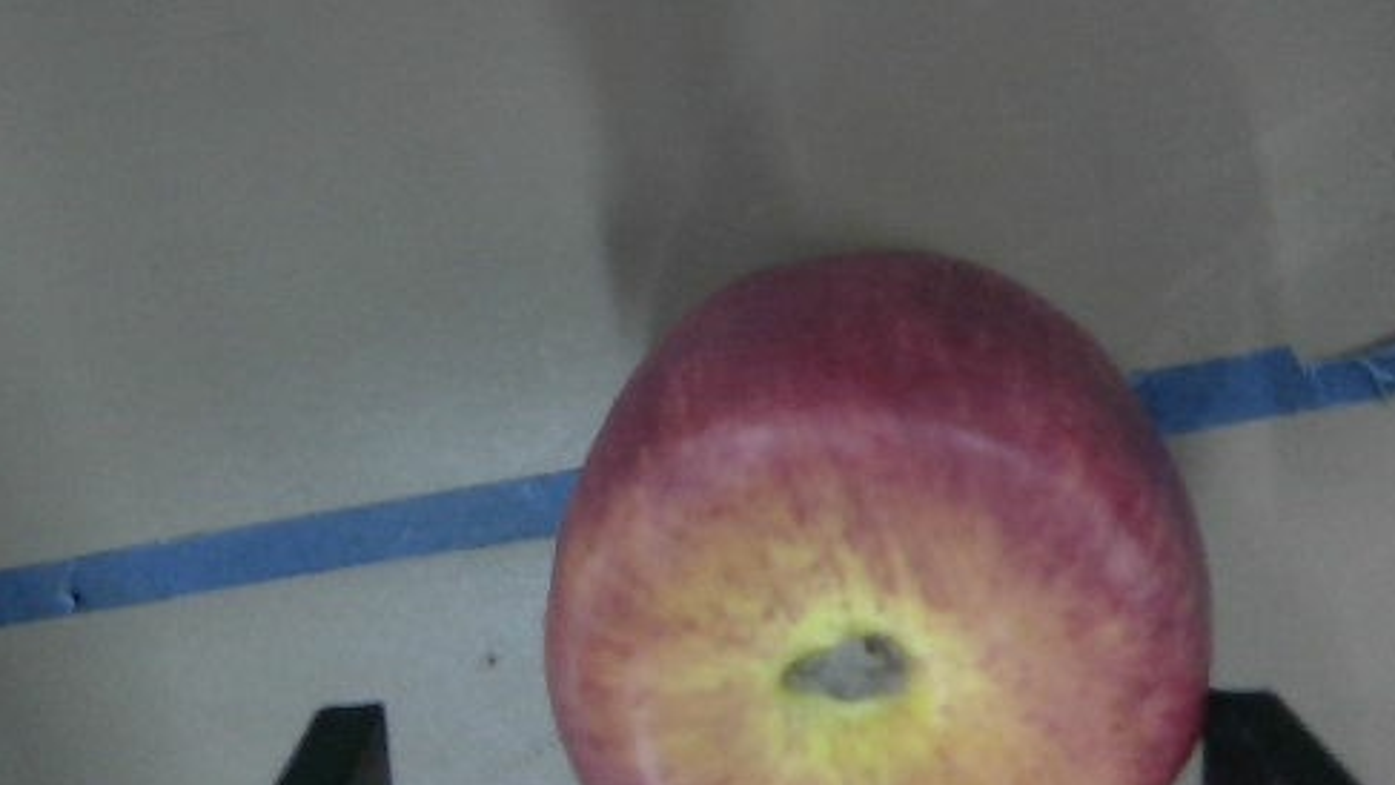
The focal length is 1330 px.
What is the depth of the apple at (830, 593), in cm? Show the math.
Physical size ≈ 7.0 cm
Opposite edges: (551, 593), (1207, 593)
Size in pixels = 1207 - 551 = 656 px
Distance = focal length * physical size / size in pixels = 1330 * 7.0 / 656 = 14.2 cm
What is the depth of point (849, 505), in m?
0.131
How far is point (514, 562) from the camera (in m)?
0.204
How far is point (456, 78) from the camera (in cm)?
18.5
